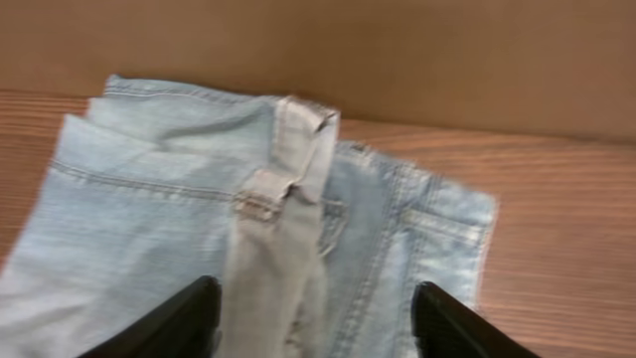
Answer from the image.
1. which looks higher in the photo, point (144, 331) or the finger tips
The finger tips
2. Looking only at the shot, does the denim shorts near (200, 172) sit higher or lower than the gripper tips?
Higher
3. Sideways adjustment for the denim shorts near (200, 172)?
Left 8 cm
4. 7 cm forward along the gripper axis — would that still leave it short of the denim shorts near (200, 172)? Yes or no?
Yes
